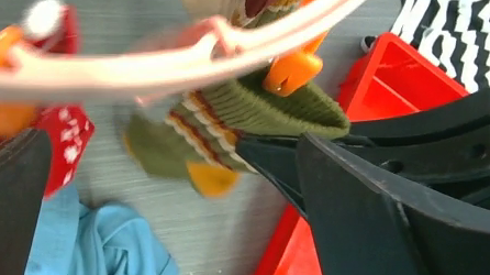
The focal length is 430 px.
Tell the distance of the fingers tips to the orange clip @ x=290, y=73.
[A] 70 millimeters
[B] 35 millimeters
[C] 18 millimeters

[A]

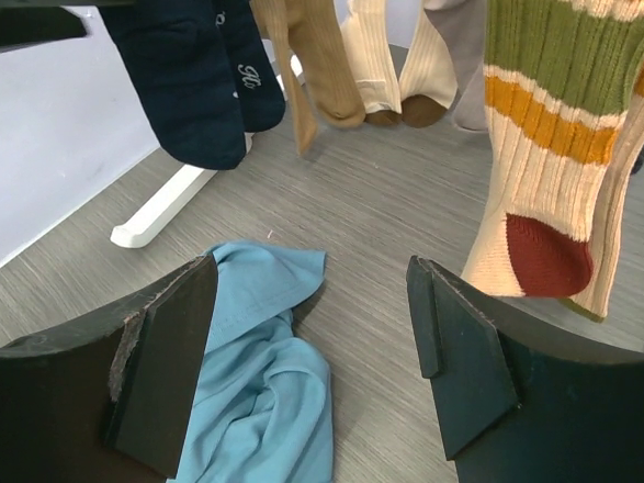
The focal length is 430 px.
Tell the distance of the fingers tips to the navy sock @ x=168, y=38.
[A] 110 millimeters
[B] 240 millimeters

[B]

